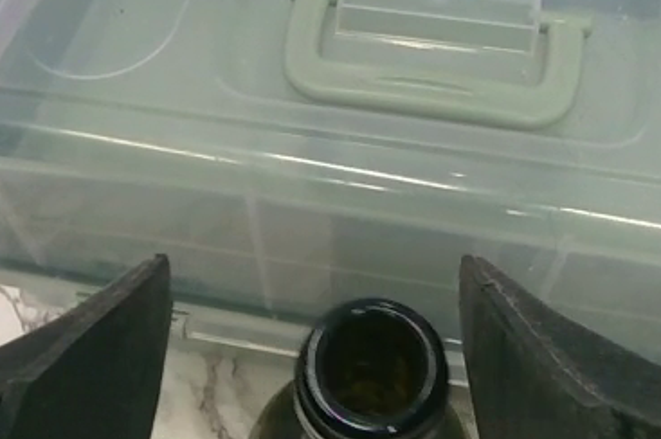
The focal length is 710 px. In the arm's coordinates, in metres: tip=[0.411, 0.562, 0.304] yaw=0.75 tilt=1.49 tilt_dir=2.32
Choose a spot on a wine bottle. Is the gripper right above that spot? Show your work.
Wine bottle: pixel (370, 376)
Where the gripper would land: (321, 390)
Gap right in the picture: about 0.011 m
Gap up in the picture: about -0.024 m
Picture right, in the arm's axes = (cos(yaw), sin(yaw)) = (cos(0.75), sin(0.75)) = (0.732, 0.682)
Picture up, in the arm's axes = (-sin(yaw), cos(yaw)) = (-0.682, 0.732)
Move = gap right * picture right + gap up * picture up = 0.011 * (0.732, 0.682) + (-0.024) * (-0.682, 0.732) = (0.024, -0.010) m
Goal = tip + move = (0.411, 0.562) + (0.024, -0.010) = (0.435, 0.552) m
Distance to move = sqrt(0.024^2 + (-0.010)^2) = 0.026 m
Lined up (within 0.02 m)? 0.026 >= 0.02, so no
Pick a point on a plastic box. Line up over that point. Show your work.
Plastic box: pixel (427, 159)
Where the gripper would land: (321, 390)
Gap right in the picture: about 0.036 m
Gap up in the picture: about 0.080 m
Picture right, in the arm's axes = (cos(yaw), sin(yaw)) = (cos(0.75), sin(0.75)) = (0.732, 0.682)
Picture up, in the arm's axes = (-sin(yaw), cos(yaw)) = (-0.682, 0.732)
Move = gap right * picture right + gap up * picture up = 0.036 * (0.732, 0.682) + 0.080 * (-0.682, 0.732) = (-0.028, 0.083) m
Goal = tip + move = (0.411, 0.562) + (-0.028, 0.083) = (0.383, 0.645) m
Distance to move = sqrt((-0.028)^2 + 0.083^2) = 0.088 m
Lined up before moving (within 0.02 m)? 0.088 >= 0.02, so no
